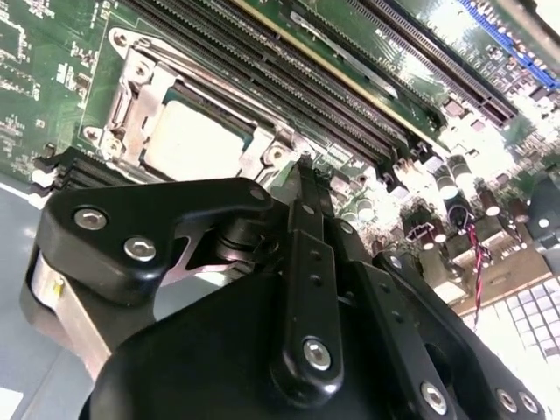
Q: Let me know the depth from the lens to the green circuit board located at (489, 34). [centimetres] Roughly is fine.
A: ~13 cm
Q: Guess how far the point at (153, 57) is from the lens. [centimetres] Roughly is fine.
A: ~14 cm
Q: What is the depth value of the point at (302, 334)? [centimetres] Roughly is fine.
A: ~6 cm
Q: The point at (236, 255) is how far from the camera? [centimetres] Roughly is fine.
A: ~11 cm
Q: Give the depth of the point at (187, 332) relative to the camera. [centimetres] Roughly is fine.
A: ~6 cm
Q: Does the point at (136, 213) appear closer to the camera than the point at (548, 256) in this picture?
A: yes
